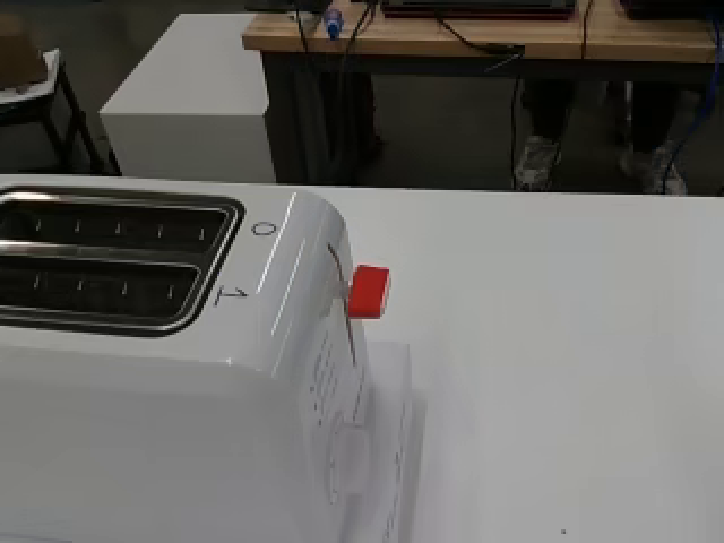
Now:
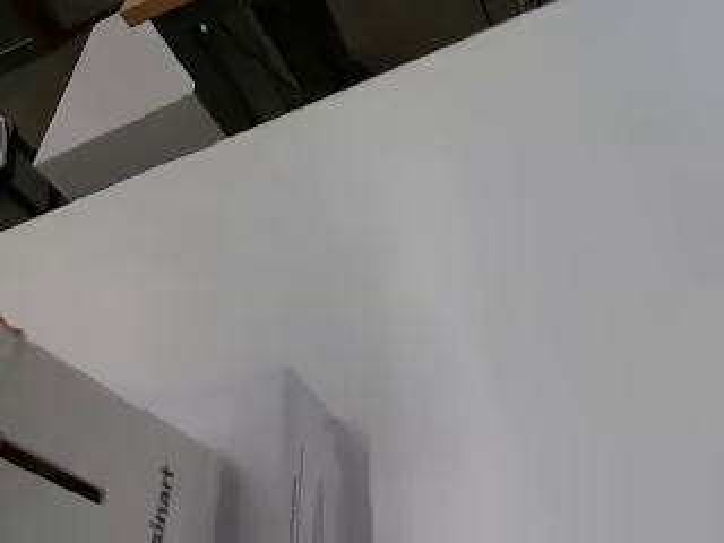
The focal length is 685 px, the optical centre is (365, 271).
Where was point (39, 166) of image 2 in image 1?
[103, 116]
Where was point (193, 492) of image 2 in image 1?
[364, 384]
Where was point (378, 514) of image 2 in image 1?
[425, 442]
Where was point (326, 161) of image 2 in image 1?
[424, 235]
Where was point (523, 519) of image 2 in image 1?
[507, 468]
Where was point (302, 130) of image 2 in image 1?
[410, 207]
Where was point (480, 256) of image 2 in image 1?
[513, 330]
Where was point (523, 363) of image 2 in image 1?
[525, 394]
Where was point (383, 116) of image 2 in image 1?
[468, 222]
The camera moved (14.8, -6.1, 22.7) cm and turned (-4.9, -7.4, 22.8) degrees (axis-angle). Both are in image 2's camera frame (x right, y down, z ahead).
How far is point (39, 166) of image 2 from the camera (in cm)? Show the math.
Same point in image 1: (103, 116)
Lens distortion: small
Corrected for the turn = (103, 116) rotated by (4.9, 7.4, -22.8) degrees = (146, 158)
Parallax in x = 146 - 39 = 107 px
Pixels from centre = 146 - 365 = -219 px
Depth = (focal length * move right - pixels from centre * move ahead) / parallax = (685 * 14.8 - (-219) * 22.7) / 107 = (10138 - (-4971.3)) / 107 = 15109.3 / 107 = 141.2 cm
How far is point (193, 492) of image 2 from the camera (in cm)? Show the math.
Same point in image 1: (364, 384)
Lens distortion: small
Corrected for the turn = (364, 384) rotated by (4.9, 7.4, -22.8) degrees = (483, 301)
Parallax in x = 483 - 193 = 290 px
Pixels from centre = 483 - 365 = 118 px
Depth = (focal length * move right - pixels from centre * move ahead) / parallax = (685 * 14.8 - 118 * 22.7) / 290 = (10138 - 2678.6) / 290 = 7459.4 / 290 = 25.7 cm
